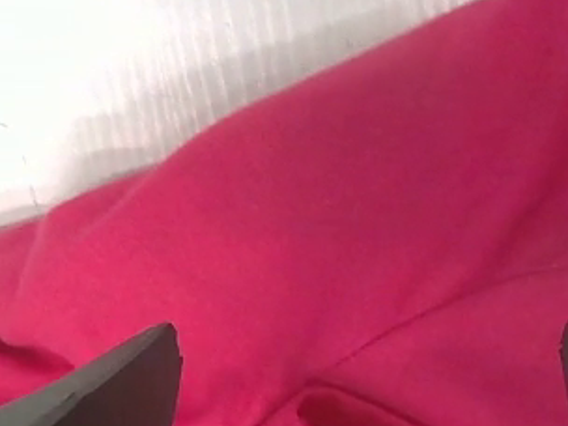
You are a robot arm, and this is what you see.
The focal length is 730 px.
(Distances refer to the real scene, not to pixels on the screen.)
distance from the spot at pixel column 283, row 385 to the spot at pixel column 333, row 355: 1.8 cm
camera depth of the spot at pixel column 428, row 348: 20.2 cm
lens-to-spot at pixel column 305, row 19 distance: 20.8 cm
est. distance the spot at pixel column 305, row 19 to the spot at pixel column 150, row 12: 4.7 cm
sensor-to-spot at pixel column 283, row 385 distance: 21.8 cm
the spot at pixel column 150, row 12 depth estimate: 22.3 cm
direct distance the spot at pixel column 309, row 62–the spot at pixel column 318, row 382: 9.3 cm
